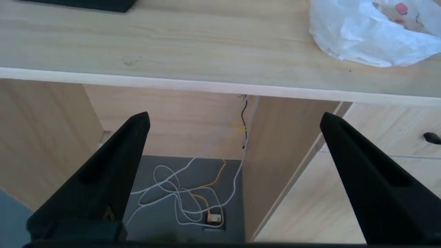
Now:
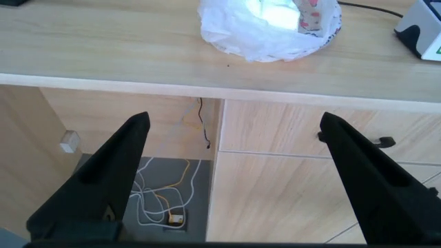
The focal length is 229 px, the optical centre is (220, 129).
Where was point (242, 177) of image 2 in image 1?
[325, 176]
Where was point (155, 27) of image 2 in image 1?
[261, 32]
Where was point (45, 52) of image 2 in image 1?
[176, 55]
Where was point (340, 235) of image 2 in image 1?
hidden
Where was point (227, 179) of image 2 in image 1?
[311, 178]
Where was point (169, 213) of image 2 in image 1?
[208, 212]
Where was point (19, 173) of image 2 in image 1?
[69, 173]
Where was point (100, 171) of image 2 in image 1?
on the gripper
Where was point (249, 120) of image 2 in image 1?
[365, 122]
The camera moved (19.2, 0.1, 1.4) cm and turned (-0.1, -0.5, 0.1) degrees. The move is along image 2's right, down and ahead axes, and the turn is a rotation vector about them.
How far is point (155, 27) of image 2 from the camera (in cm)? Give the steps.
Same point in image 1: (261, 32)
Lens distortion: small
With the camera's turn undone = (261, 32) rotated by (0.1, 0.5, -0.1) degrees = (263, 31)
Disparity in x = 263 - 155 = 108 px
Pixels from centre = 263 - 220 = 43 px
Depth = (focal length × move right - pixels from centre × move ahead) / disparity = (229 × 19.2 - 43 × 1.4) / 108 = (4396.8 - 60.2) / 108 = 4336.6 / 108 = 40.2 cm
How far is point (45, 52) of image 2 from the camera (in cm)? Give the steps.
Same point in image 1: (176, 55)
Lens distortion: small
With the camera's turn undone = (176, 55) rotated by (0.1, 0.5, -0.1) degrees = (178, 55)
Disparity in x = 178 - 45 = 133 px
Pixels from centre = 178 - 220 = -42 px
Depth = (focal length × move right - pixels from centre × move ahead) / disparity = (229 × 19.2 - (-42) × 1.4) / 133 = (4396.8 - (-58.8)) / 133 = 4455.6 / 133 = 33.5 cm
